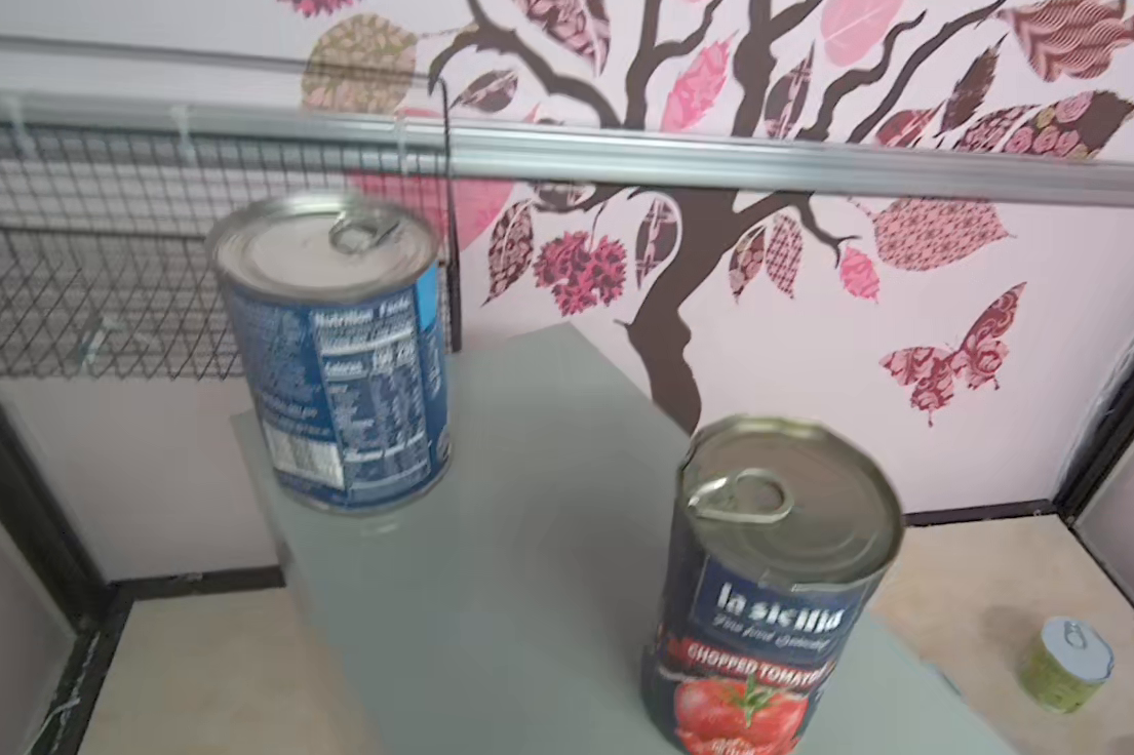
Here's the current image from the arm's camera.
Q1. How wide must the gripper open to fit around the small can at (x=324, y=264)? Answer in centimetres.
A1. 7.8 centimetres

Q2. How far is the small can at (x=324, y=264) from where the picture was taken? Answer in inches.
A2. 10.6 inches

